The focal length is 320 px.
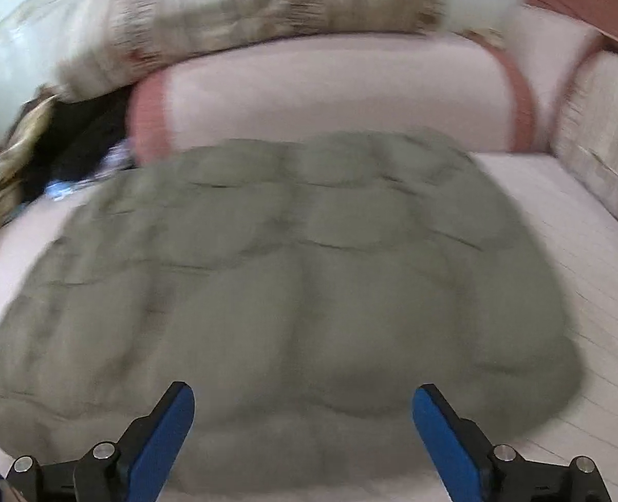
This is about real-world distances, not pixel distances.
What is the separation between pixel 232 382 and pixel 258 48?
0.564 meters

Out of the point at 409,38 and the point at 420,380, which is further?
the point at 409,38

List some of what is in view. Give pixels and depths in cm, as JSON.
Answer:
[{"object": "puffy gray coat", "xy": [277, 305], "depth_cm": 16.9}]

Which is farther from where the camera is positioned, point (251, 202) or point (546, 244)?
point (546, 244)

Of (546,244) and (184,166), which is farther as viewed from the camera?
(546,244)

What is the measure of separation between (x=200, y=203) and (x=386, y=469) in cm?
22.5

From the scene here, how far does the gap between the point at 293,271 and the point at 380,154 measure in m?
0.176

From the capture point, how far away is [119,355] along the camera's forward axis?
144 mm

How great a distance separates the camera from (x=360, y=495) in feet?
0.474

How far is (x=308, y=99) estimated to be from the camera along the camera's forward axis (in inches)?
19.27

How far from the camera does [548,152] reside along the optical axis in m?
0.553

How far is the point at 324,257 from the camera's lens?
0.643 ft

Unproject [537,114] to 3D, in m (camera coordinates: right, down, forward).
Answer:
(0.505, -0.331, 0.522)

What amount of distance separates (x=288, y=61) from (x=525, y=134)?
510 millimetres

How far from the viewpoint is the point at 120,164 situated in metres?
0.552

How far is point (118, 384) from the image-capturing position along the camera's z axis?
5.39 inches

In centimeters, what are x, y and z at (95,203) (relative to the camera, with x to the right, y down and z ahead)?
(-22.7, -6.0, 28.0)

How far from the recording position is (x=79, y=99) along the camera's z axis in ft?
1.611
